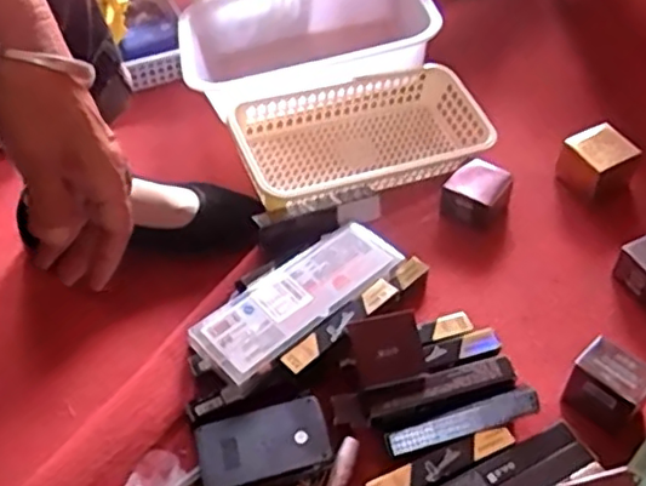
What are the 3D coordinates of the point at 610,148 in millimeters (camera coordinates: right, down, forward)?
(288, -95, 734)

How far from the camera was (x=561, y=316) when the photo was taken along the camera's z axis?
2.225 feet

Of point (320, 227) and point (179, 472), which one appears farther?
point (320, 227)

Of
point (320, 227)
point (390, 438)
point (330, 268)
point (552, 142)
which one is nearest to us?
point (390, 438)

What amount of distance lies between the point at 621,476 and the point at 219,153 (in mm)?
515

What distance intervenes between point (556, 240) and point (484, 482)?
0.994 ft

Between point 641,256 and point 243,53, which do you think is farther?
point 243,53

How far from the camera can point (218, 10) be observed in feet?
3.055

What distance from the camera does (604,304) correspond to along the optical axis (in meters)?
0.683

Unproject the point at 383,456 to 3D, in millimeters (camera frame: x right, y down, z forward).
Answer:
(46, 162, 554)

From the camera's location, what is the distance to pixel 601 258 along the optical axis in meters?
0.714

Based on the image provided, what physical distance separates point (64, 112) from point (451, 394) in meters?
0.360

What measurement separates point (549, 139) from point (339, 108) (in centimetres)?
24.1

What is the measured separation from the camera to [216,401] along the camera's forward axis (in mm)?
591

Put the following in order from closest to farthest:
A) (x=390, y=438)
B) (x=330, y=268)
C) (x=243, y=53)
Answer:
1. (x=390, y=438)
2. (x=330, y=268)
3. (x=243, y=53)

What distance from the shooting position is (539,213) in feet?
2.566

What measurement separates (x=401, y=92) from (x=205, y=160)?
0.233m

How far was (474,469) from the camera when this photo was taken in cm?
54.8

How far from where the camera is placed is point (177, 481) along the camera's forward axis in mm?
561

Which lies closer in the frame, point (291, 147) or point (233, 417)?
point (233, 417)

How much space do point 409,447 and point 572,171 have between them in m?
0.366

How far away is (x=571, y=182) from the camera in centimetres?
76.7

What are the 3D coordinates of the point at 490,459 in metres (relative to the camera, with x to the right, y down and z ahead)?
(0.127, 0.164, 0.551)
